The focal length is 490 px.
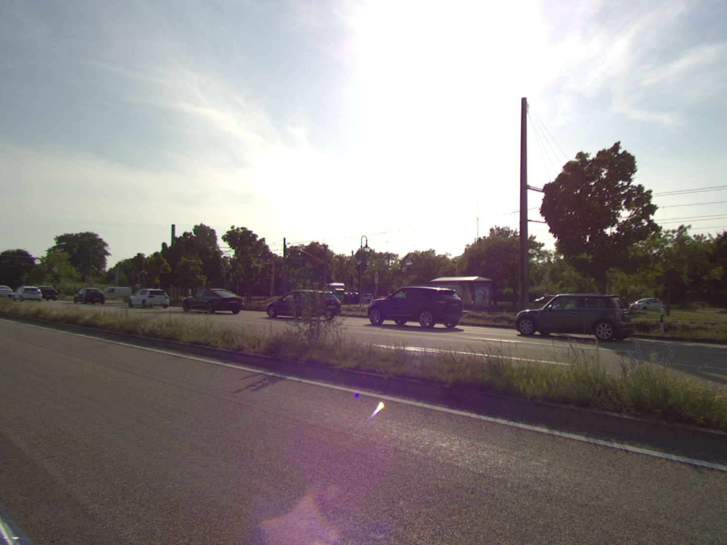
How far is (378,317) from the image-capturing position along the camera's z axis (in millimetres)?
20564

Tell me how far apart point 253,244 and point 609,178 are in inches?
1103

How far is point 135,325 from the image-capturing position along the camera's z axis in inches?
519

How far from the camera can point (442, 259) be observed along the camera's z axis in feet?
248

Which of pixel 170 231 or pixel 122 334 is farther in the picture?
pixel 170 231

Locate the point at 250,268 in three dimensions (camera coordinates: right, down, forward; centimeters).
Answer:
(-935, -30, 4112)

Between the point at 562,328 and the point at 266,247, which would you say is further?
the point at 266,247

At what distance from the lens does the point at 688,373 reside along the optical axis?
7765mm

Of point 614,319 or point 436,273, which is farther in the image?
point 436,273

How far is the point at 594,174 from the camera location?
1821cm

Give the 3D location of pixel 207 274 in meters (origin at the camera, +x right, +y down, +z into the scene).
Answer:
(-17.07, 0.17, 54.53)

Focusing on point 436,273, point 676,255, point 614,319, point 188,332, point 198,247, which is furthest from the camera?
point 436,273

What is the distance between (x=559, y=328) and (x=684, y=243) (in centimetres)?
2897

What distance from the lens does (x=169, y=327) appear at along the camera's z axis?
40.8 ft

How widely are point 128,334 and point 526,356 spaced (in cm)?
991

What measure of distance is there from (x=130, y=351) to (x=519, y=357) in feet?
27.0

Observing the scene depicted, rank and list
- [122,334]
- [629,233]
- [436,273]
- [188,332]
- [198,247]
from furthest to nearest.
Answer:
[436,273] > [198,247] > [629,233] > [122,334] > [188,332]

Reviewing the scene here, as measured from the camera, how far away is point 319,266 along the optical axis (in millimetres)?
71790

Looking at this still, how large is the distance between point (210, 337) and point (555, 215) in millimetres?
13790

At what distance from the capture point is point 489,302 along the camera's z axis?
40.7 meters

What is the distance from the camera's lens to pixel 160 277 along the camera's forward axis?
210 ft

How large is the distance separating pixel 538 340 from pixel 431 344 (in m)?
3.92

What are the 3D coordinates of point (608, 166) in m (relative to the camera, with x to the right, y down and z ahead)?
(9.22, -3.87, 18.03)
